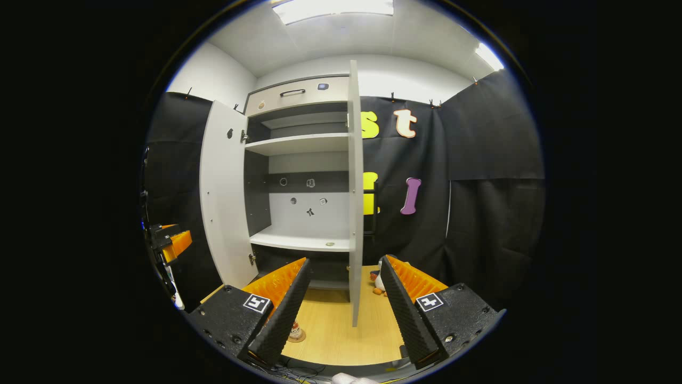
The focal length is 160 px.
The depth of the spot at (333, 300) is 25 inches.
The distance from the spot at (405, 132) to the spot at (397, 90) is 20 inches.
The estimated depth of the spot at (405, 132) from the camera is 40 inches.
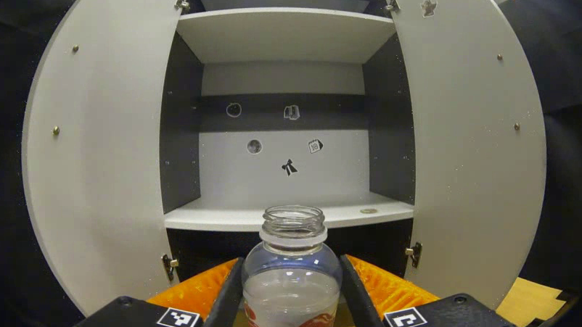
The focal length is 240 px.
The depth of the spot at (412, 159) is 16 inches.
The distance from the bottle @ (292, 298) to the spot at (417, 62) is 17 inches.
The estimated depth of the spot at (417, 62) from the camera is 13 inches.
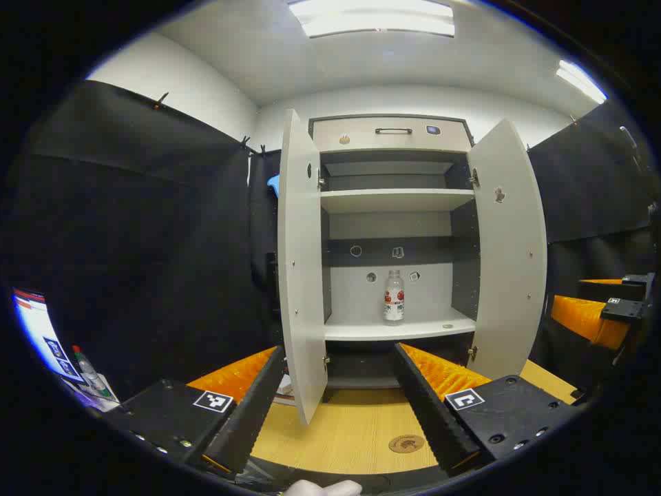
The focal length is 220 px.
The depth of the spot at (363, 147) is 23 inches.
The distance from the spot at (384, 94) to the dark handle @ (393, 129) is 61 inches.
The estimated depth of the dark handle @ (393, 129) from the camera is 22 inches.
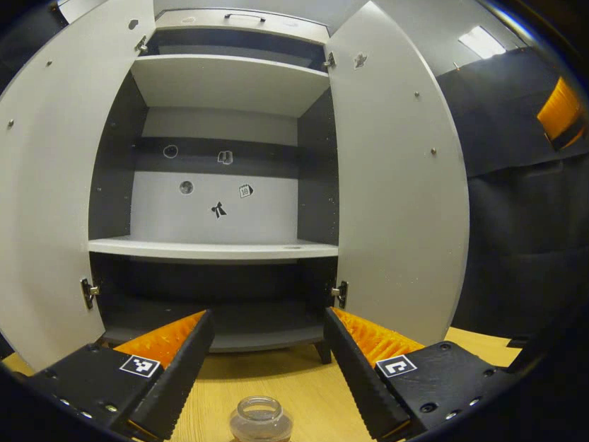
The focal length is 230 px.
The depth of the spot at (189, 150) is 21 inches.
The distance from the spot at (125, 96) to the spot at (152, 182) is 11 inches.
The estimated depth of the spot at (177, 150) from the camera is 21 inches.
